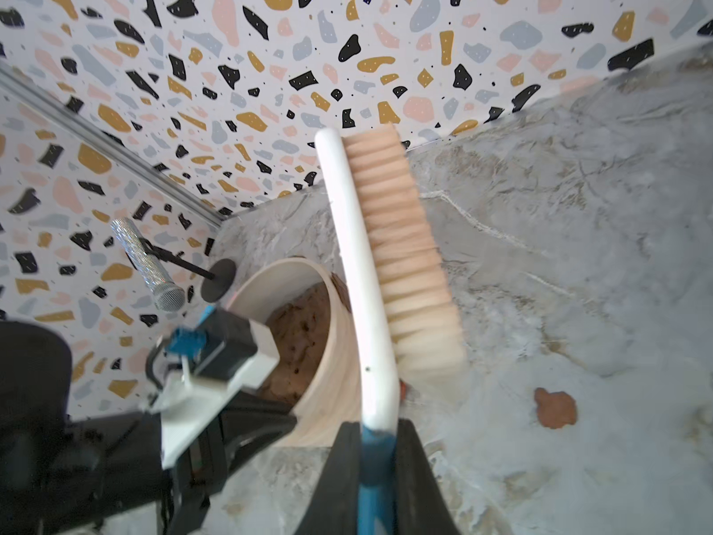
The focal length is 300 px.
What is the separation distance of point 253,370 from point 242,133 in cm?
62.8

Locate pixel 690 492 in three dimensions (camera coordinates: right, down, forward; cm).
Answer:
(28.5, 18.0, 23.6)

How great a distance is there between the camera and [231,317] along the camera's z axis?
20.0 centimetres

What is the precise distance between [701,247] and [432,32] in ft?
1.453

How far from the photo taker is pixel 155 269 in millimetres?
610

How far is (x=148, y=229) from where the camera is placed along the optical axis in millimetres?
825

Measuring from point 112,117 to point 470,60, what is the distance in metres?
0.766

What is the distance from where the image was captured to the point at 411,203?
0.111 metres

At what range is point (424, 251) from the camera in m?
0.105

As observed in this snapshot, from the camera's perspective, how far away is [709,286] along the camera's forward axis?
28.0cm

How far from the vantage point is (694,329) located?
274 millimetres

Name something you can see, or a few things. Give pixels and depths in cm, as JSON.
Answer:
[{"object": "brush", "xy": [364, 278], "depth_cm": 9.1}]

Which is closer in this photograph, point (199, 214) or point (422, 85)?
point (422, 85)

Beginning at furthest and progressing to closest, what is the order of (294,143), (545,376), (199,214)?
(199,214)
(294,143)
(545,376)

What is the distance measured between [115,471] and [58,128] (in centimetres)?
82.3

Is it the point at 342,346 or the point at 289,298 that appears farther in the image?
the point at 289,298

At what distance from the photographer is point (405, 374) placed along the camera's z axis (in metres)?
0.092

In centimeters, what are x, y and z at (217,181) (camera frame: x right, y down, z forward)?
(-37.2, -21.7, 84.0)
